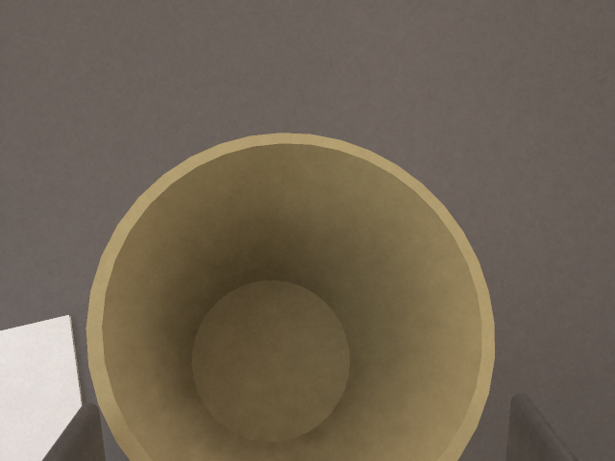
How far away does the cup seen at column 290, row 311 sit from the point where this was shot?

The camera is 18.8 cm from the cup seen at column 290, row 311.

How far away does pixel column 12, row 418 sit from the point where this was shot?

The camera is 16.4 cm from pixel column 12, row 418.

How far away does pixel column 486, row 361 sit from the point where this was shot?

The camera is 11.3 cm from pixel column 486, row 361.

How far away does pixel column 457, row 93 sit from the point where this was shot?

The camera is 24.1 cm from pixel column 457, row 93.

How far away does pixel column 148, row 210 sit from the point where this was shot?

The camera is 11.5 cm from pixel column 148, row 210.

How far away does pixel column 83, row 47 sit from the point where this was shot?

The camera is 22.0 cm from pixel column 83, row 47.

